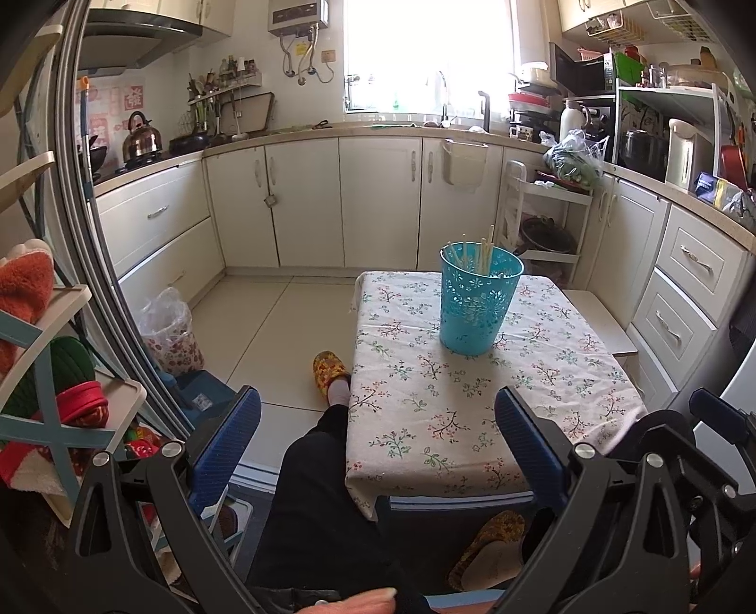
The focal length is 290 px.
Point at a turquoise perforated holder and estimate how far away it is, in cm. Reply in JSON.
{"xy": [478, 302], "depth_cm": 40.5}
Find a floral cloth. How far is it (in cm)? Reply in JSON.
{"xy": [473, 406], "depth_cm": 38.1}
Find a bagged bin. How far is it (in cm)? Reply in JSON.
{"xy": [173, 331], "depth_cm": 81.6}
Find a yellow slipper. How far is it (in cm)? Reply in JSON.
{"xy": [329, 371], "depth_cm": 86.5}
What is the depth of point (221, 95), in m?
1.317
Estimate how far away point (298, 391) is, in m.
0.931
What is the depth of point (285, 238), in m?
1.434
